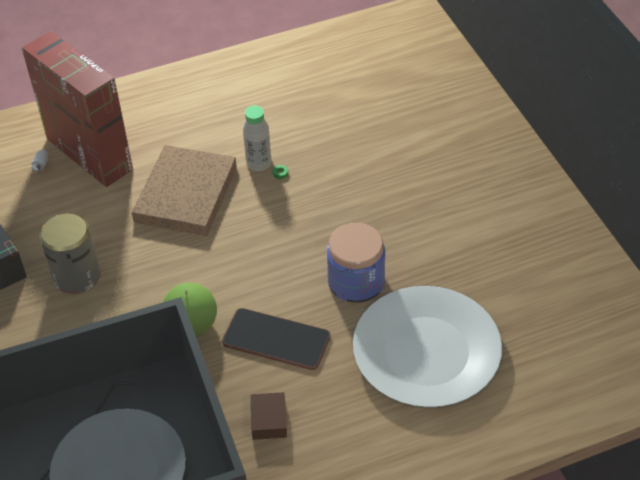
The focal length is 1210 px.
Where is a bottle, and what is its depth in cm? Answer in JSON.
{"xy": [256, 139], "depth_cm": 196.4}
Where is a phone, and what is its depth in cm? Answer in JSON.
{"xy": [276, 338], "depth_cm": 178.3}
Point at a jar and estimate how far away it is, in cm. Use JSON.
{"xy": [356, 262], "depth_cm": 176.2}
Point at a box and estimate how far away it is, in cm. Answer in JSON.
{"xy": [184, 190], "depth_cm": 195.9}
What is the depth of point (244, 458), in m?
1.662
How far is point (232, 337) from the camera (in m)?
1.787
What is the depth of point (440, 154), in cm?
203.3
